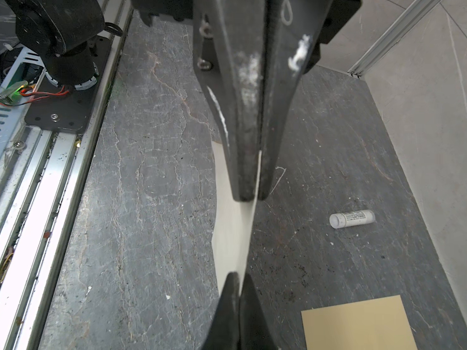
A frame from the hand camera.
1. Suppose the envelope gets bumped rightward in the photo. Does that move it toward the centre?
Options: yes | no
no
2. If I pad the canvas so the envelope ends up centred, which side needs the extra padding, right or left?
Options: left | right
right
